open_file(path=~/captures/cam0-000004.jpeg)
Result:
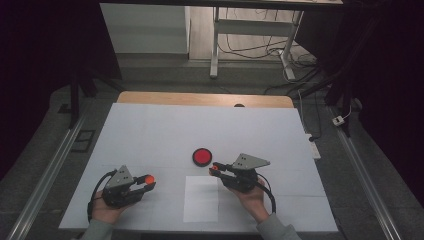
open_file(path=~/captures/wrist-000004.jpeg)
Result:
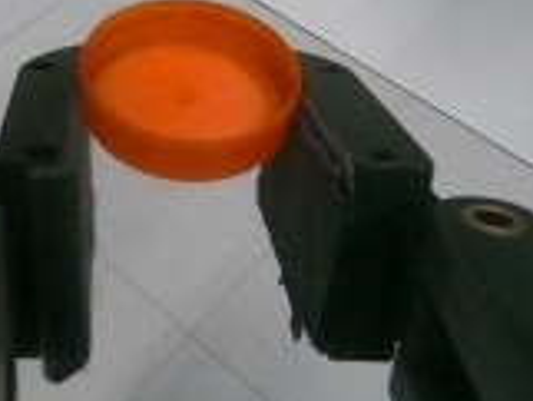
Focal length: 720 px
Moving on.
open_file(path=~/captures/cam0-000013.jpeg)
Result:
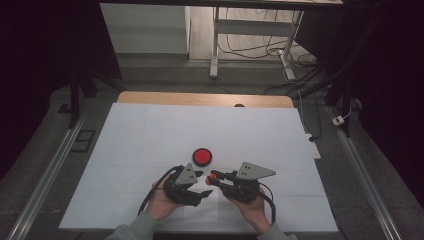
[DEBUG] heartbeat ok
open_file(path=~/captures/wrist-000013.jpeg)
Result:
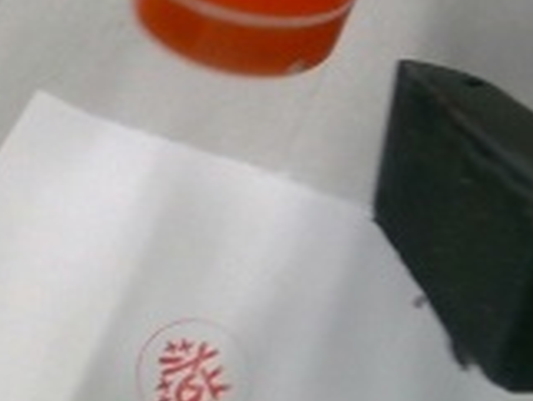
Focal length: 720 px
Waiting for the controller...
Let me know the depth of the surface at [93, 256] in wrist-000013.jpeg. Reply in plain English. Seen from the camera, the surface at [93, 256] in wrist-000013.jpeg lies at a depth of 16.1 cm.
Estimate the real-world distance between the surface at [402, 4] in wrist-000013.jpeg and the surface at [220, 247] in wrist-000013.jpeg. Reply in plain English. distance from the surface at [402, 4] in wrist-000013.jpeg to the surface at [220, 247] in wrist-000013.jpeg is roughly 9.4 cm
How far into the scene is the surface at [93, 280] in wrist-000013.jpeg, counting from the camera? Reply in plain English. Judging by eye, the surface at [93, 280] in wrist-000013.jpeg is 15.9 cm from the camera.
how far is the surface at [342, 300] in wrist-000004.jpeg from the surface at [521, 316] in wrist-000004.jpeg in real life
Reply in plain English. The direct distance between the surface at [521, 316] in wrist-000004.jpeg and the surface at [342, 300] in wrist-000004.jpeg works out to 2.6 cm.
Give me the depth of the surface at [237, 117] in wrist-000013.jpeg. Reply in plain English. The surface at [237, 117] in wrist-000013.jpeg appears at a camera distance of 18.6 cm.
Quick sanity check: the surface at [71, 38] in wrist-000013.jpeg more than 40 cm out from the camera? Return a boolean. False
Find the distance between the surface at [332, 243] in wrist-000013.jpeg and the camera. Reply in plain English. In camera coordinates, the surface at [332, 243] in wrist-000013.jpeg has a depth of 17.2 cm.
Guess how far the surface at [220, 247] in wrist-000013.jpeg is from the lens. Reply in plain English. The surface at [220, 247] in wrist-000013.jpeg lies at roughly 16.7 cm from the camera.
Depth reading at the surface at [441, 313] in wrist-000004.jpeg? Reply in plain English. Seen from the camera, the surface at [441, 313] in wrist-000004.jpeg lies at a depth of 7.9 cm.
